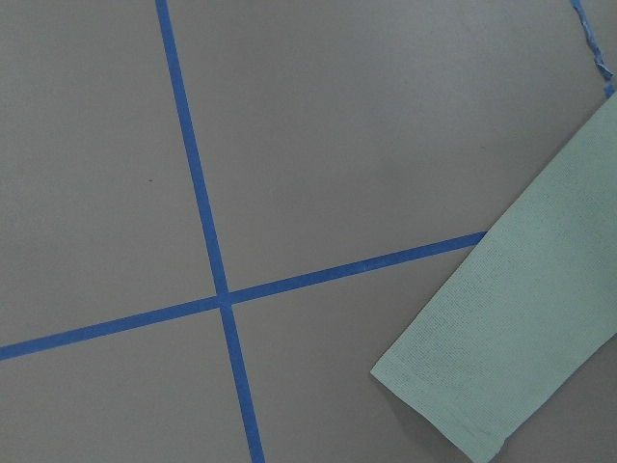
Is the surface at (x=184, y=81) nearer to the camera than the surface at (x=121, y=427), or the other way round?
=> The surface at (x=121, y=427)
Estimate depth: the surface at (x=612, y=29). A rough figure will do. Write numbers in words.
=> Forty-four centimetres
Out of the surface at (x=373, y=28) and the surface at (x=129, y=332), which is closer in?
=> The surface at (x=129, y=332)
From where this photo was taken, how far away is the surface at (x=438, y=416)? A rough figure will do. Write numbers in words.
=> Thirty-six centimetres
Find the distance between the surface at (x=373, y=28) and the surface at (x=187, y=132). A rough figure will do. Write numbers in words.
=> Twenty centimetres
